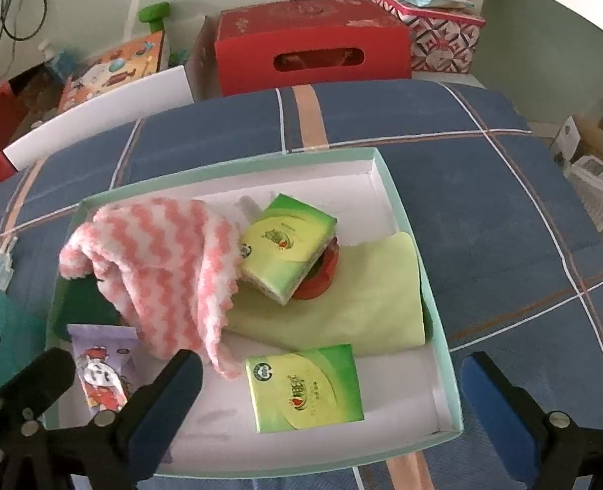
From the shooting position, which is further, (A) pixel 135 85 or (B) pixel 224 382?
(A) pixel 135 85

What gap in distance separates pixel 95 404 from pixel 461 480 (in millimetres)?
258

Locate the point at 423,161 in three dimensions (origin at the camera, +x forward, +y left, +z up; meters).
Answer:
(0.291, -0.122, 0.086)

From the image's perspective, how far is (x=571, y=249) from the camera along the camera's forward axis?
222 millimetres

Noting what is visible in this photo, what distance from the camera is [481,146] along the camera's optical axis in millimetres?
301

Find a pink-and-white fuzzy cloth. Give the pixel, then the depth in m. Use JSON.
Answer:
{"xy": [171, 264], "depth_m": 0.180}

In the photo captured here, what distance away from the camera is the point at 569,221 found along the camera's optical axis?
0.24 m

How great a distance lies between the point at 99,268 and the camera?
167mm

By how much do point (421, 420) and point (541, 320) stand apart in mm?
131

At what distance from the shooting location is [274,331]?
0.20 m

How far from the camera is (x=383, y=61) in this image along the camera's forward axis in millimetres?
467

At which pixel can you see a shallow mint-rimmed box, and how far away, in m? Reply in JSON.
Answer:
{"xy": [445, 360], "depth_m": 0.169}

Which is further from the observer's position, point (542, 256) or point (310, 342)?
point (542, 256)

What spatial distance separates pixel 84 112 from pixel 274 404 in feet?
1.68

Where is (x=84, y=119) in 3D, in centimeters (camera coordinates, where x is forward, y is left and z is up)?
(39.3, 36.3, 21.0)

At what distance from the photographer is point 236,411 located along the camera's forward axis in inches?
7.19

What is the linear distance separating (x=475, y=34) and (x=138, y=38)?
30.04 inches

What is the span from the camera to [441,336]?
0.17 metres

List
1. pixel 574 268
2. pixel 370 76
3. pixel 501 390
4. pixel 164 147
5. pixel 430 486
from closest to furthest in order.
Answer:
1. pixel 501 390
2. pixel 430 486
3. pixel 574 268
4. pixel 164 147
5. pixel 370 76

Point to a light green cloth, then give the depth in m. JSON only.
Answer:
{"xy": [353, 304], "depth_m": 0.204}
